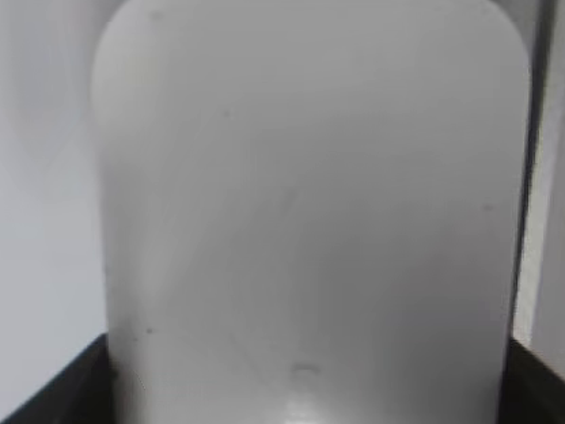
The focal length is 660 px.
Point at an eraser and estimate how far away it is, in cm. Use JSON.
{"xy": [304, 207], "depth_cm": 9.8}
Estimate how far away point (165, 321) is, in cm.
10.3
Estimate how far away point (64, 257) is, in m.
0.167
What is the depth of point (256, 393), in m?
0.104
